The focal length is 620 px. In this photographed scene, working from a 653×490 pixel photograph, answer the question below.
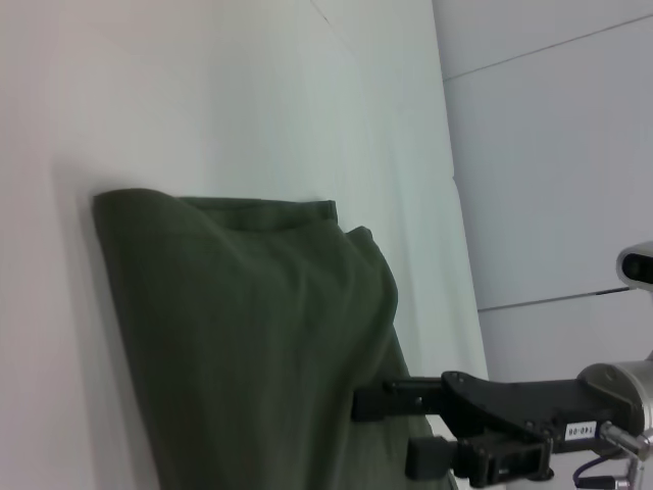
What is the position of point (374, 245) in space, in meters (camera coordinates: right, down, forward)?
(0.045, -0.003, 0.506)

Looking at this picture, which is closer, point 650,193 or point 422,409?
point 422,409

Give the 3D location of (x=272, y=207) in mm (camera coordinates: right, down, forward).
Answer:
(-29, -25, 382)

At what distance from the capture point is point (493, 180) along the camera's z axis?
3.098 ft

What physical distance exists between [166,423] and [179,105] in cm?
15.6

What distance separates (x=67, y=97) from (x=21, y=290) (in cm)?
8.3

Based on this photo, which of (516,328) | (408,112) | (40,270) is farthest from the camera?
(516,328)

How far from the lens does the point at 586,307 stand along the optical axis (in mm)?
859

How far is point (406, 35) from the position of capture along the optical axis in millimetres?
820

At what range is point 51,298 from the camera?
0.220 metres

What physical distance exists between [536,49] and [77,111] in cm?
84.8

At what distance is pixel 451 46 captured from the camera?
1008 mm

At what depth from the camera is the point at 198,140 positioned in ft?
1.064

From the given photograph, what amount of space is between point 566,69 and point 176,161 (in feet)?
2.567

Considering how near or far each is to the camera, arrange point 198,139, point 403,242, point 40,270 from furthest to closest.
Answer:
point 403,242
point 198,139
point 40,270

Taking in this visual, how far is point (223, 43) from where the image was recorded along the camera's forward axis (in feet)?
1.217

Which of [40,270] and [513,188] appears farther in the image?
[513,188]

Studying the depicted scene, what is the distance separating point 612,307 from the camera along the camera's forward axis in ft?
2.766

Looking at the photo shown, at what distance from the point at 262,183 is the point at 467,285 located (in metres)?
0.557

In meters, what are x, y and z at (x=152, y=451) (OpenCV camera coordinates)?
(-0.067, 0.082, 0.253)

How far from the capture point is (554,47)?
931mm

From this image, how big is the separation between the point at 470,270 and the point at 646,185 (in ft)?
0.853

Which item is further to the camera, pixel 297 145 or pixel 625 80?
pixel 625 80
